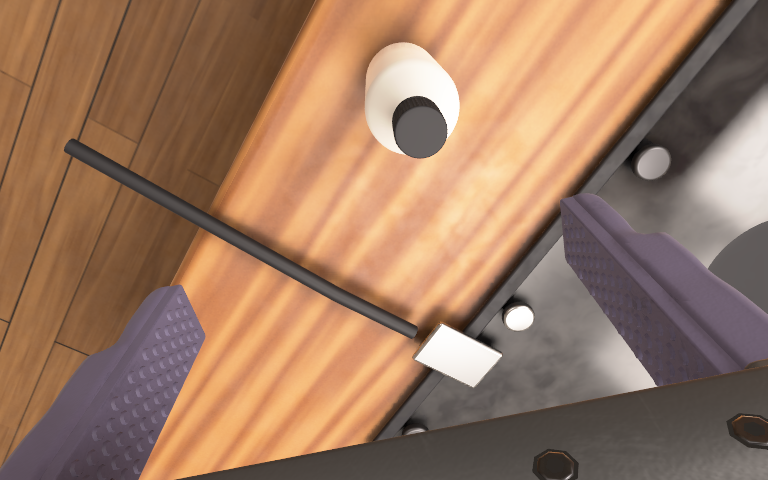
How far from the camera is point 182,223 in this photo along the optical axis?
1.50 meters

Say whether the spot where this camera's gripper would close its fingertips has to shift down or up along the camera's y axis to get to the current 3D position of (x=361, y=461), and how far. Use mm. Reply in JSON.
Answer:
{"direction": "down", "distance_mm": 17}

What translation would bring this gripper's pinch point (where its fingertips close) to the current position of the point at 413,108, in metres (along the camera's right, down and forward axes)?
(0.020, -0.085, 0.147)

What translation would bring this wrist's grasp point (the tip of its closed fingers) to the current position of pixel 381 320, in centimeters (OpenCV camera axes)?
(0.0, 7.9, 41.2)

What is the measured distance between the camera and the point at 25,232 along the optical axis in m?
1.50

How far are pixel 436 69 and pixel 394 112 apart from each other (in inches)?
1.96

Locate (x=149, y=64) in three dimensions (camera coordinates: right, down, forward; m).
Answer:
(-0.592, -0.443, 1.305)

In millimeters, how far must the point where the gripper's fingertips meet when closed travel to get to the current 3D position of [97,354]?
74

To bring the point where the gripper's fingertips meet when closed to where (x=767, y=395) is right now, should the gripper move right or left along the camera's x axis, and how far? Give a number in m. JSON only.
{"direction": "right", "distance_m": 0.046}

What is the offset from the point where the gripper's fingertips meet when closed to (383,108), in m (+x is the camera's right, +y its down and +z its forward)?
(0.003, -0.097, 0.192)

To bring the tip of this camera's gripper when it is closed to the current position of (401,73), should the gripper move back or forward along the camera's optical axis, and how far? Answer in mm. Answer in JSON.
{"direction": "forward", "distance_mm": 192}

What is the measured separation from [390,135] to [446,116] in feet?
0.13

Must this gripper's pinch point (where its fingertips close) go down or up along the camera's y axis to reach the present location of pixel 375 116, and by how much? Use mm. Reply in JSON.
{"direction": "up", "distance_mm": 94}

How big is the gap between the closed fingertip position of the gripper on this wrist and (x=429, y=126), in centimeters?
17.2

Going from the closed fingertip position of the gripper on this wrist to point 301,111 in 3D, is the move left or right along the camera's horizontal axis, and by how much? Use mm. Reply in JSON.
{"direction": "left", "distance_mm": 76}

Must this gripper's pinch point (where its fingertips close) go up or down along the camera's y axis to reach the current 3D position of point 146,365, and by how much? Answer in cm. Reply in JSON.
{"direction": "down", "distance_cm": 2.1}

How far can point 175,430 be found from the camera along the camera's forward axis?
2.192 ft

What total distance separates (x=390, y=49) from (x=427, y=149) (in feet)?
0.54

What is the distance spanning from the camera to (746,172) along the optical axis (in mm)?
524

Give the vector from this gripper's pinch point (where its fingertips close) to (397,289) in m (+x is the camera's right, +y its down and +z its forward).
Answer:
(0.018, 0.047, 0.432)
